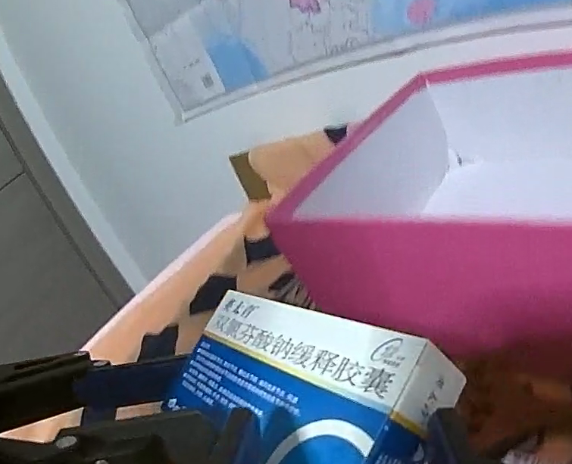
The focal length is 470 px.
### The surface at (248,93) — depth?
66.9 centimetres or so.

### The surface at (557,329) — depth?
18.9 centimetres or so.

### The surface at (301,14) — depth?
52.2 centimetres or so.

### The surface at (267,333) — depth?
15.7 centimetres or so.

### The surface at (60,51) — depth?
99.3 centimetres or so.

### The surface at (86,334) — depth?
141.2 centimetres or so.

